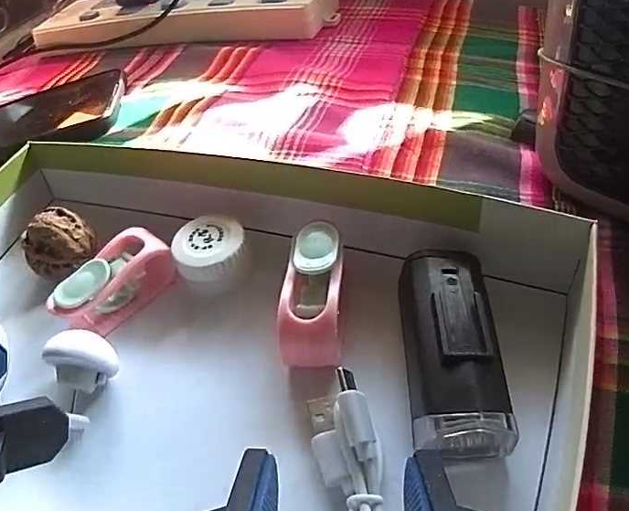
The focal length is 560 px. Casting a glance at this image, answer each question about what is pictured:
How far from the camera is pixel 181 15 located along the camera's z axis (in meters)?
0.38

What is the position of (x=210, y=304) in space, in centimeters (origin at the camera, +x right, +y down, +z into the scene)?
(-3.7, 1.7, 19.7)

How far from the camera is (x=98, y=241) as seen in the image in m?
0.23

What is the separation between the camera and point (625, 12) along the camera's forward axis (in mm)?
157

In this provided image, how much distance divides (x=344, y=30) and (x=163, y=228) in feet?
0.73

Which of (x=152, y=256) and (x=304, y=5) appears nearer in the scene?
(x=152, y=256)

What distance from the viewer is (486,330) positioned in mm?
151

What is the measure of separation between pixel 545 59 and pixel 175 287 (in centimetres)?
16.5

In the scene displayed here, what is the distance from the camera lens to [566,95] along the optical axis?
18.9 centimetres

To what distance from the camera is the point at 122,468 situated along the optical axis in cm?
15.5

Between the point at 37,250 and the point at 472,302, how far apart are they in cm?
16.0

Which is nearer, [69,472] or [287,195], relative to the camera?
[69,472]

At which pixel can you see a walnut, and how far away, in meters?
(58, 239), 0.199 meters

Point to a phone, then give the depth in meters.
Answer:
(20,129), 0.305 meters

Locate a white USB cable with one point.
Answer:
[358,490]

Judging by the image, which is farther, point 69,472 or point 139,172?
point 139,172

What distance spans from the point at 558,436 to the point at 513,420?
0.057ft

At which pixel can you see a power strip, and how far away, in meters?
[194,15], 0.374 meters

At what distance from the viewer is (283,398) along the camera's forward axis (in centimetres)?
16.8

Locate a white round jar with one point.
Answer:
[209,248]

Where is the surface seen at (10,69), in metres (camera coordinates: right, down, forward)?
(-0.268, -0.172, 0.431)

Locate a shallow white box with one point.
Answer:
(578,353)

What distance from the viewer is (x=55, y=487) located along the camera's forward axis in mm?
152
